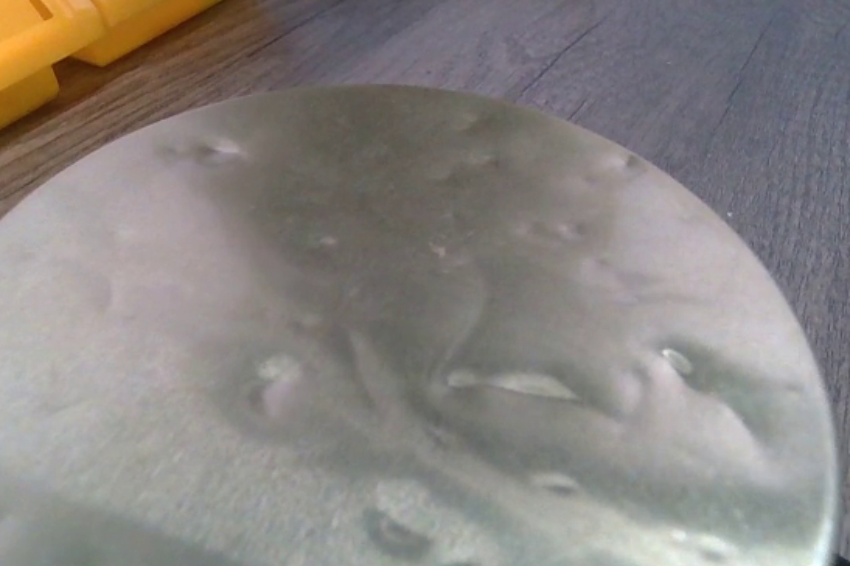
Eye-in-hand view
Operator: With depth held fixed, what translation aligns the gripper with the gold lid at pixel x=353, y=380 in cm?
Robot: 0.1 centimetres left, then 4.3 centimetres up
